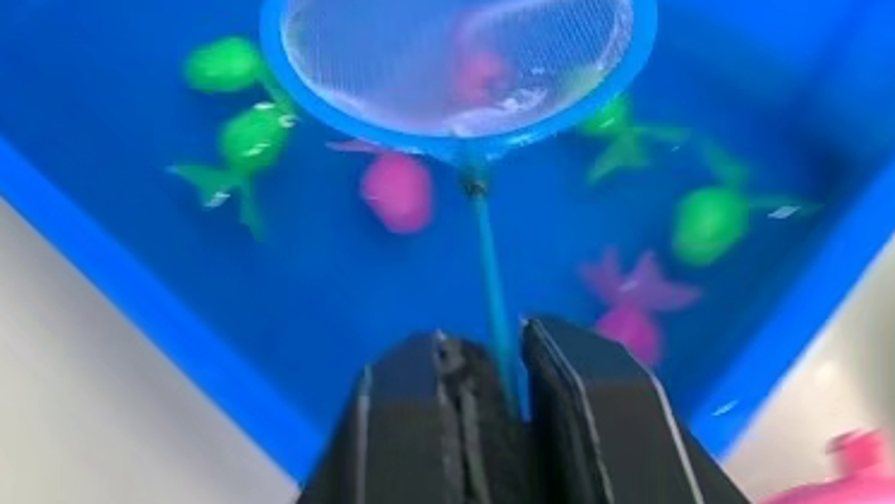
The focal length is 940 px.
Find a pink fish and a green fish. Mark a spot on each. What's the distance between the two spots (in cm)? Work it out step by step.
Pink fish: at (641, 294), depth ≈ 25.5 cm
Green fish: at (253, 142), depth ≈ 26.8 cm
Gap across the image ≈ 11.6 cm
Depth gap = 26.8 − 25.5 = 1.3 cm
Straight-line distance = √(gap across the image² + depth gap²) = √(11.6² + 1.3²) = 11.7 cm
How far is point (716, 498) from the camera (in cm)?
6.5
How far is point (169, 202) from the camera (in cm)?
27.8
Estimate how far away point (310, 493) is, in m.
0.066
